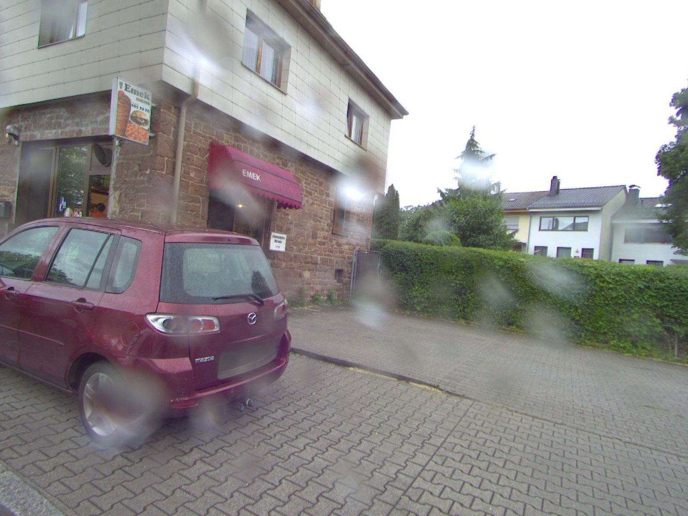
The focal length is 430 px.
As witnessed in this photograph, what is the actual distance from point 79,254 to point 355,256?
11293 mm

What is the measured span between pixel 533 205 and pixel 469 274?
107 feet

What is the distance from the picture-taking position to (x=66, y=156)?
9567 millimetres

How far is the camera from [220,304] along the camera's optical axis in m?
3.10

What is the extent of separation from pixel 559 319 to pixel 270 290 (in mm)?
9911

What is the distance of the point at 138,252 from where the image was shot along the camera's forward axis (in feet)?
9.35

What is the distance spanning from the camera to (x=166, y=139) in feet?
24.7

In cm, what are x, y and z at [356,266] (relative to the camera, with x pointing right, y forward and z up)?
(41, 1417, -27)

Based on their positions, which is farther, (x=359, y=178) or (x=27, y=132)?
(x=359, y=178)

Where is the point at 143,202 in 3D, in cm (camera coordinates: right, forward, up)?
(-350, 748, 93)

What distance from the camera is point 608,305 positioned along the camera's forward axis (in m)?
10.8

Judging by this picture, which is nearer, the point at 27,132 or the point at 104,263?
the point at 104,263

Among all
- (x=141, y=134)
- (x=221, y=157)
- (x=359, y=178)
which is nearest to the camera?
(x=141, y=134)

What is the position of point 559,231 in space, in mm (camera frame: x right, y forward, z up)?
(19317, 39392, 2297)

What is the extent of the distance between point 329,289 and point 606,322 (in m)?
7.28

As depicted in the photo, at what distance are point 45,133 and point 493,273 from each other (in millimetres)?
11226

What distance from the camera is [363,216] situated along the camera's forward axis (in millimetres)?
14971

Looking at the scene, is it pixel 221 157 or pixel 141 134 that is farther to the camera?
pixel 221 157

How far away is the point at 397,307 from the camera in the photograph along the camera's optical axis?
1318 cm

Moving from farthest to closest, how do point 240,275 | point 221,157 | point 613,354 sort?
1. point 613,354
2. point 221,157
3. point 240,275

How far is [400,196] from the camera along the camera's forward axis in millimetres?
40038

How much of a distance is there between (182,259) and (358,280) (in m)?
11.2

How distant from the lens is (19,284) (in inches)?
133
